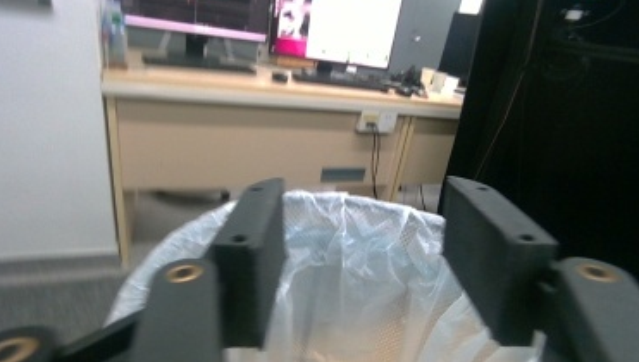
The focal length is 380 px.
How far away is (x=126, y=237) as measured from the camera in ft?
4.856

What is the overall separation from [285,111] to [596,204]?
117.7 cm

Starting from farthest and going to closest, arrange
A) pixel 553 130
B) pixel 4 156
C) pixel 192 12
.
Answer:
pixel 192 12 > pixel 553 130 > pixel 4 156

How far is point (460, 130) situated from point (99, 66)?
131.7 cm

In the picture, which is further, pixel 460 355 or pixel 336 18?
pixel 336 18

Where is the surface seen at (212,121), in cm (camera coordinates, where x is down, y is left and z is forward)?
(-21.8, 39.1, 138.4)

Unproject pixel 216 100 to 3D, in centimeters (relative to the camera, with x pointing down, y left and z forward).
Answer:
(-28.4, 36.6, 134.0)

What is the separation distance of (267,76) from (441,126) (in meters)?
0.828

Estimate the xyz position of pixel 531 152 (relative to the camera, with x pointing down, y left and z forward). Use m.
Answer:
(-0.118, -0.879, 1.525)

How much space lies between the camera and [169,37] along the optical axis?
177.6 cm

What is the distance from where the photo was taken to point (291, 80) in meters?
1.613

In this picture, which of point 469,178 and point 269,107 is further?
point 469,178

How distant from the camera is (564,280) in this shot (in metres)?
0.065

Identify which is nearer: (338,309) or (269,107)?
(338,309)

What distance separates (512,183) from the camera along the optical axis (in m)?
1.605

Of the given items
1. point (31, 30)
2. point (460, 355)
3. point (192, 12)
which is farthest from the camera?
point (192, 12)

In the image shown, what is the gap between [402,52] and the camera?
4.323m

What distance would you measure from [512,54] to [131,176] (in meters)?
1.477

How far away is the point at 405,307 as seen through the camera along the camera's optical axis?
0.984 feet

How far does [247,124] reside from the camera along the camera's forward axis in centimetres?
143.5

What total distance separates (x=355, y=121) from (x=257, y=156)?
0.436 m

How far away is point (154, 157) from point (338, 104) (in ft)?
2.393

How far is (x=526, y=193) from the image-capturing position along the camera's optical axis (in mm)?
1590
